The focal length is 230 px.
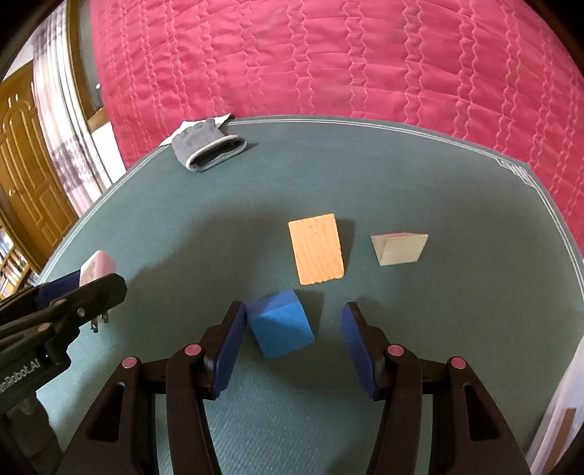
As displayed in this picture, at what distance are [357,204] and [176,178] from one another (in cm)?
23.5

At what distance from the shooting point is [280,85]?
1.137 ft

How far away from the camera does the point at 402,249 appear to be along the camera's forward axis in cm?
13.3

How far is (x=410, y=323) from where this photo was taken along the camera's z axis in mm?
116

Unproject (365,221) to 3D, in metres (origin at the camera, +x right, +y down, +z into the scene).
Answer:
(0.059, -0.020, 0.175)

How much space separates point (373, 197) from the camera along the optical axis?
0.638ft

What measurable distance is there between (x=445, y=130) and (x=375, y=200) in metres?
0.284

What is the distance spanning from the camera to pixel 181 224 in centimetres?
20.1

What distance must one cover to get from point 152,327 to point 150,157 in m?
0.373

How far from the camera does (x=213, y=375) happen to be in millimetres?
66

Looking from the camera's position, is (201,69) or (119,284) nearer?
(119,284)

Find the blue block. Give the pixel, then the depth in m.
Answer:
(281, 323), 0.112 m

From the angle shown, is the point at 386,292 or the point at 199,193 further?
the point at 199,193

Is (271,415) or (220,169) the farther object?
(220,169)

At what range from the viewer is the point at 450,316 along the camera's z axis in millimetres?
113

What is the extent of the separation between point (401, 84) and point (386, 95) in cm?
3.7

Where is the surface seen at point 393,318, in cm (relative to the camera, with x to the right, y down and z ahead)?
(6.0, 4.2, 12.1)

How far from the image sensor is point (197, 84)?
1.234 feet
